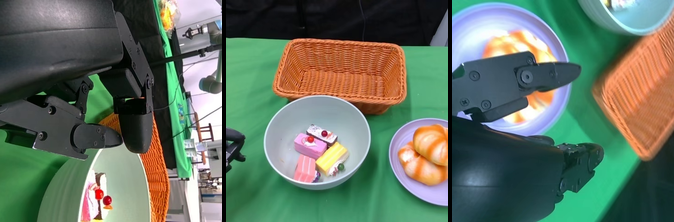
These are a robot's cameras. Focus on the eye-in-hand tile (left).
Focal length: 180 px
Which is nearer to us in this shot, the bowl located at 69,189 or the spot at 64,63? The spot at 64,63, it seems.
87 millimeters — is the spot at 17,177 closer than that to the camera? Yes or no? no
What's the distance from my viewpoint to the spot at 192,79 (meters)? 1.790 meters from the camera.
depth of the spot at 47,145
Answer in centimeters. It's roughly 8.6 centimeters from the lens.
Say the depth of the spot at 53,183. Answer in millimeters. 213 millimeters or so.
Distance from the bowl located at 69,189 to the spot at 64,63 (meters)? Best guess: 0.151 meters.
